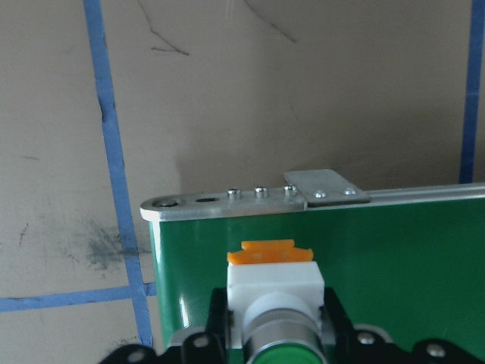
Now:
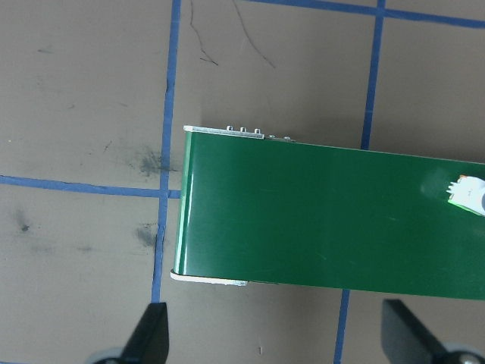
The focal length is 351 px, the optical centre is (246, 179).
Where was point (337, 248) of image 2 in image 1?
out of view
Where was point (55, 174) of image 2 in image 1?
out of view
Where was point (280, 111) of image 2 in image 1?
[315, 120]
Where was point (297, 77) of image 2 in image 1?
[339, 53]
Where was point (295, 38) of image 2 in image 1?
out of view
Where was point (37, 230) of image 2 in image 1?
out of view
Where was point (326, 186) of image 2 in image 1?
[438, 273]
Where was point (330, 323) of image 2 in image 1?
out of view
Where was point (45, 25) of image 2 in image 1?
out of view
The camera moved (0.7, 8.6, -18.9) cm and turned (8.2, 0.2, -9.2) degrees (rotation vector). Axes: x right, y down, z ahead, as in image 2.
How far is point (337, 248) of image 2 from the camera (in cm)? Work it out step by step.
Same point in image 1: out of view, so can't triangulate
Depth by eye ≈ 37.2 cm
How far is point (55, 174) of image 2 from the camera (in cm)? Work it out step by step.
Same point in image 1: out of view, so can't triangulate
Depth by eye ≈ 42.1 cm
